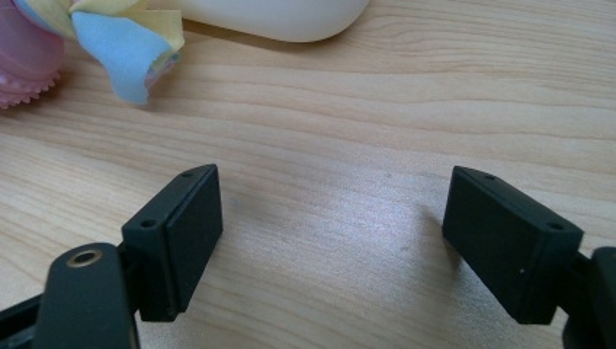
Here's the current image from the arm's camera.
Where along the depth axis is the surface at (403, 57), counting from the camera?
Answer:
14.0 cm
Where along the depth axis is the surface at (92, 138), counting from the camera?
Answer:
12.0 cm
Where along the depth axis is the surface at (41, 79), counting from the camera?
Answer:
11.7 cm
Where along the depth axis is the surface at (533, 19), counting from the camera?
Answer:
15.3 cm
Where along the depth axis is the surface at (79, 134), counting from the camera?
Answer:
12.1 cm
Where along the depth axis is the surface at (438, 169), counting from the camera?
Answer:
11.3 cm
